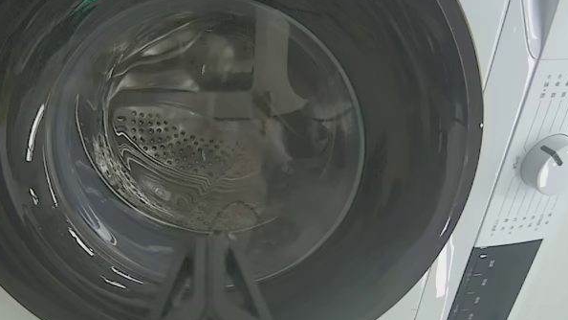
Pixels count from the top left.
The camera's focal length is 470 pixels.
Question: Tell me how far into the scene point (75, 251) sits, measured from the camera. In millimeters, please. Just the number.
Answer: 470

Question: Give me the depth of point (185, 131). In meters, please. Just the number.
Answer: 0.498

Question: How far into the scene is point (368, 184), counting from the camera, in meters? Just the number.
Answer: 0.465

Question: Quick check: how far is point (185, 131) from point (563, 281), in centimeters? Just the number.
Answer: 50.9

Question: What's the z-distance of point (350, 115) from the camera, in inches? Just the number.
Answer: 18.0

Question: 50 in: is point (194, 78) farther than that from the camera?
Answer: no

